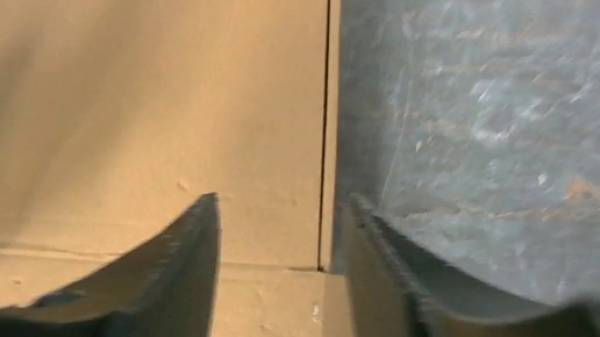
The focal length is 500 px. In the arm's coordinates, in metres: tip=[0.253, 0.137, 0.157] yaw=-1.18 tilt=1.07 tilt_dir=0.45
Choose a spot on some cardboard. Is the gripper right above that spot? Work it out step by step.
Cardboard: at (101, 57)
Going straight down, the gripper lands at: (303, 215)
Error right in the image ≈ -0.106 m
Error up in the image ≈ 0.082 m
Image right, in the arm's axes = (cos(yaw), sin(yaw)) = (cos(-1.18), sin(-1.18)) = (0.381, -0.925)
Image up, in the arm's axes = (-sin(yaw), cos(yaw)) = (0.925, 0.381)
Move = error right × image right + error up × image up = -0.106 × (0.381, -0.925) + 0.082 × (0.925, 0.381) = (0.035, 0.129) m
Goal = tip + move = (0.253, 0.137) + (0.035, 0.129) = (0.288, 0.266) m
Length of the move = √(0.035² + 0.129²) = 0.134 m
Lined up (within 0.02 m)? 0.134 ≥ 0.02, so no
